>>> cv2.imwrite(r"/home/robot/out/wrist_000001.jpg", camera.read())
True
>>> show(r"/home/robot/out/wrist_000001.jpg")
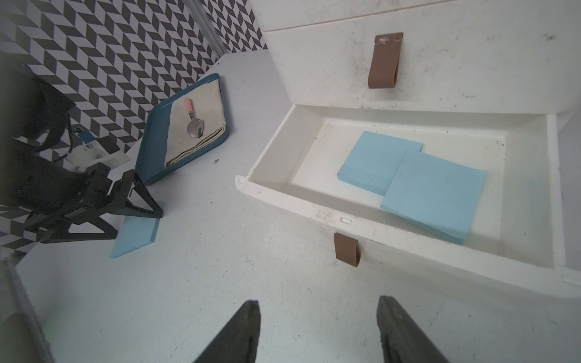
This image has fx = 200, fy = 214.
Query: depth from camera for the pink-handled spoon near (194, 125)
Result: 43.7 cm
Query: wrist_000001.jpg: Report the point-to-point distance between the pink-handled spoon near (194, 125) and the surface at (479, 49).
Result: 46.8 cm
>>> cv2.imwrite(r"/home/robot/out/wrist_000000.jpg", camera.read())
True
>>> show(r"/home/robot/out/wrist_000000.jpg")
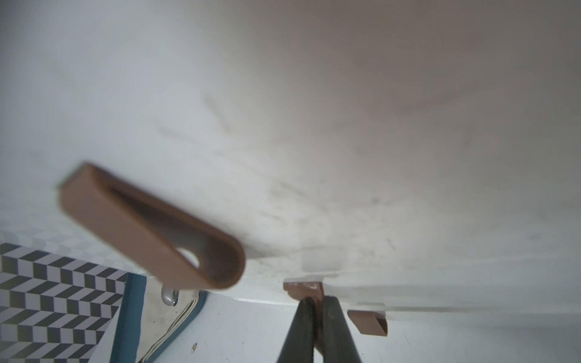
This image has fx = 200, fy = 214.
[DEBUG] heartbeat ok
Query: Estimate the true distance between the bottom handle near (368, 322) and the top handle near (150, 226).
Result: 15.0 cm
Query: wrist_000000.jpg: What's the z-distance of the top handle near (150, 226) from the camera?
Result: 4.5 cm
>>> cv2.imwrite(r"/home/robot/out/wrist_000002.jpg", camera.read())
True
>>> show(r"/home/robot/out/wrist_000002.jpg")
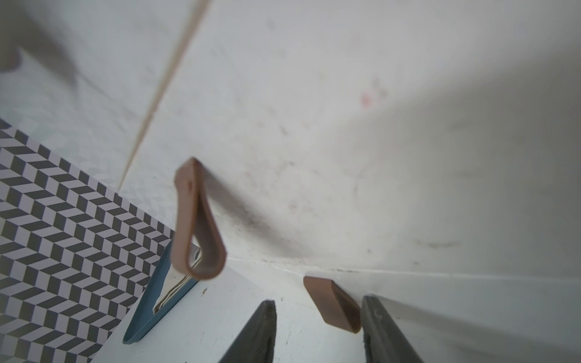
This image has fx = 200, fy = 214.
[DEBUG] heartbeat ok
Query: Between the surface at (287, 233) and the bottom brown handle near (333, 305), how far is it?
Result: 4.8 cm
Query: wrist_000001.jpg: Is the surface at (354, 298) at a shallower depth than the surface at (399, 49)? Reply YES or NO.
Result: NO
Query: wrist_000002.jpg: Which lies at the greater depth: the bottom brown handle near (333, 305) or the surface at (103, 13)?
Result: the bottom brown handle near (333, 305)
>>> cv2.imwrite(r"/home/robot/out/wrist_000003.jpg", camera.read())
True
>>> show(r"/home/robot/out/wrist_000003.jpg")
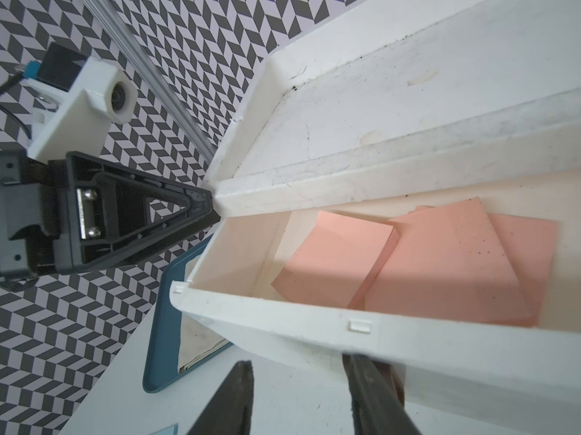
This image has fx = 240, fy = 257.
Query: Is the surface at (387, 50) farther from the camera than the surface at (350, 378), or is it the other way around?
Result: the surface at (387, 50)
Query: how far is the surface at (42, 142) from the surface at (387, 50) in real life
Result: 25.9 cm
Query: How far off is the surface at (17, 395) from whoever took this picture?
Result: 43.0 cm
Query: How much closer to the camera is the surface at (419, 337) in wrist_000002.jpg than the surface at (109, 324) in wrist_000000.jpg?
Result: 36.0 cm
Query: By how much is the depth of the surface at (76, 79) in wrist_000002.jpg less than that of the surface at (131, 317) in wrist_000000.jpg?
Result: 31.8 cm
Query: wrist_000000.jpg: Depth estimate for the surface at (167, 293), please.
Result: 33.7 cm
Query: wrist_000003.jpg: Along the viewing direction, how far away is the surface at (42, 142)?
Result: 14.8 cm
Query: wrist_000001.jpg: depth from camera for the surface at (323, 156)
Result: 28.2 cm
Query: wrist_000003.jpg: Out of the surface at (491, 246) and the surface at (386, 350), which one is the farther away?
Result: the surface at (491, 246)
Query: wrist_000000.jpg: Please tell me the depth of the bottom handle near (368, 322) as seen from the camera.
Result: 14.4 cm
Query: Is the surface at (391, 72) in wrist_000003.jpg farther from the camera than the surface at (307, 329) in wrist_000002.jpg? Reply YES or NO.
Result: YES
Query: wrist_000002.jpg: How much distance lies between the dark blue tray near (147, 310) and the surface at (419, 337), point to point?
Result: 45.4 cm
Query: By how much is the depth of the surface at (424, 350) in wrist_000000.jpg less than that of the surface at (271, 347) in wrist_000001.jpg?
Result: 3.5 cm
